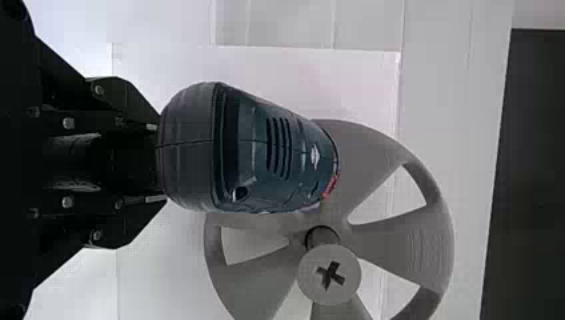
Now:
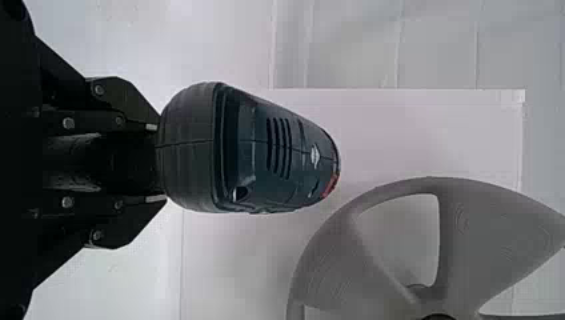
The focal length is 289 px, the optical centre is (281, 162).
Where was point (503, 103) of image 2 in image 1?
[383, 62]
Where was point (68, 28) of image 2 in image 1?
out of view
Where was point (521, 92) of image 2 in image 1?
[398, 55]
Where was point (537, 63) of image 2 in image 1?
[452, 34]
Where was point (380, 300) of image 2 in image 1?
[272, 214]
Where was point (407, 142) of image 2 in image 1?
[308, 92]
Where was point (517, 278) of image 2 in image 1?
[366, 191]
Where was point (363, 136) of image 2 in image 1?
[272, 87]
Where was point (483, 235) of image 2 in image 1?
[344, 161]
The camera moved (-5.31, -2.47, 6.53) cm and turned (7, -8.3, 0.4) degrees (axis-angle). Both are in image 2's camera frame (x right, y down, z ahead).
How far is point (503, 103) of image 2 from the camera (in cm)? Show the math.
In image 1: (383, 62)
Lens distortion: small
Corrected for the turn = (383, 62) rotated by (-7, 8.3, -0.4) degrees = (428, 94)
Parallax in x = 428 - 503 = -75 px
Pixels from centre = 428 - 281 = 147 px
Depth = (focal length * move right - pixels from centre * move ahead) / parallax = (289 * (-5.31) - 147 * 6.53) / (-75) = (-1534.59 - 959.91) / (-75) = -2494.5 / (-75) = 33.3 cm
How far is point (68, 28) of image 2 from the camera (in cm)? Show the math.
In image 1: out of view, so can't triangulate
Depth by eye ~ 21.0 cm
